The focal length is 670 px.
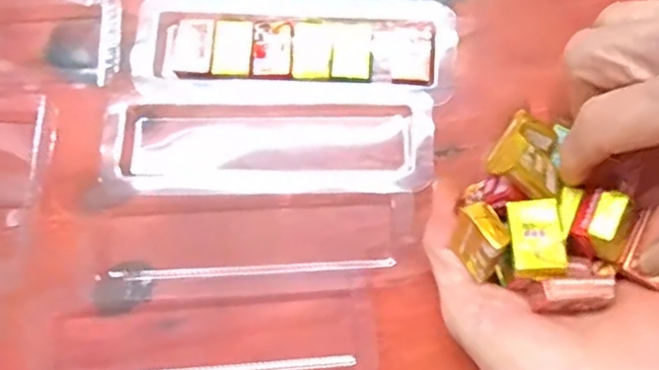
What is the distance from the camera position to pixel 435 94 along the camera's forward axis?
0.283m

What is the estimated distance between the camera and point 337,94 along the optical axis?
287 millimetres

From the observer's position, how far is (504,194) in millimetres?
230

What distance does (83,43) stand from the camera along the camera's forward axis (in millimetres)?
301

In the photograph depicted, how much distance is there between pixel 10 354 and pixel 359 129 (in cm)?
16.8

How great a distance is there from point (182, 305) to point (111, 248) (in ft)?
0.125

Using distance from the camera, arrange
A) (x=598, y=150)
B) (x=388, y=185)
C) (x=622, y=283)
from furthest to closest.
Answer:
(x=388, y=185) → (x=622, y=283) → (x=598, y=150)

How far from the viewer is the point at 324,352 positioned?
27.8 centimetres

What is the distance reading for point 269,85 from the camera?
0.290m

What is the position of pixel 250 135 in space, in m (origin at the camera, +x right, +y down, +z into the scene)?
(-0.034, -0.021, 0.290)

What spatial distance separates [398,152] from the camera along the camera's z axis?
283mm

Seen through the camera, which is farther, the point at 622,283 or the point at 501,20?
the point at 501,20

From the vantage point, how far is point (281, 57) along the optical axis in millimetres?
291

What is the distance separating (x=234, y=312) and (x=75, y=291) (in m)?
0.066

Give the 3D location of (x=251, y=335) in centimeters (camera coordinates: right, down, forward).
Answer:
(-3.2, 6.2, 28.1)

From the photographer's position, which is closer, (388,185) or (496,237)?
(496,237)

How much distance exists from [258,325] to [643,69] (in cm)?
17.7

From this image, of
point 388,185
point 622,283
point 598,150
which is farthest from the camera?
point 388,185

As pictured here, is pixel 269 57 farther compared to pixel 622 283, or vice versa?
pixel 269 57

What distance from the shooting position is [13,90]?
302 millimetres

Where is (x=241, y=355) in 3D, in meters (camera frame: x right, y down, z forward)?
(-0.035, 0.069, 0.279)

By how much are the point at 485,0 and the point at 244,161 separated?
130 millimetres

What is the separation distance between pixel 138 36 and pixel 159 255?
0.316ft
